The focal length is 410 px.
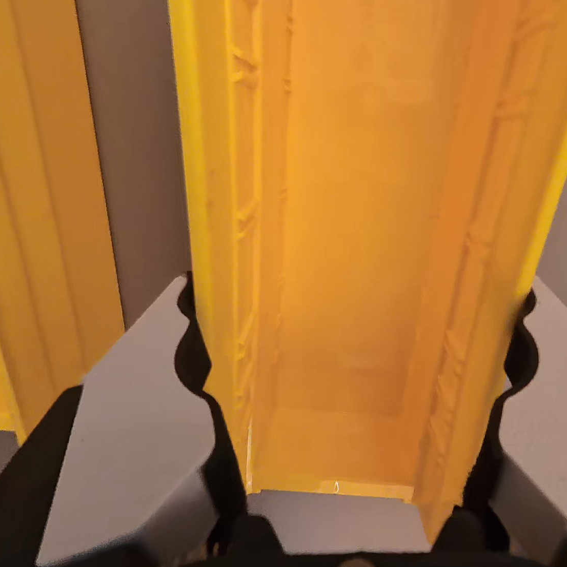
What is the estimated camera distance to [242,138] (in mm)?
138

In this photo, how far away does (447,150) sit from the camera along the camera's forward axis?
0.609 ft

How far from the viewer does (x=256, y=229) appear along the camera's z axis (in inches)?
6.33

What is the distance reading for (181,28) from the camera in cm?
10.4

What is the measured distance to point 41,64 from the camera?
19.6 centimetres

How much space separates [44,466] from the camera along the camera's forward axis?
0.077 m

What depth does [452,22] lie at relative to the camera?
0.554ft

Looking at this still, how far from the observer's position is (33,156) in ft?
0.633

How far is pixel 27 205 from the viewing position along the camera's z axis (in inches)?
7.45
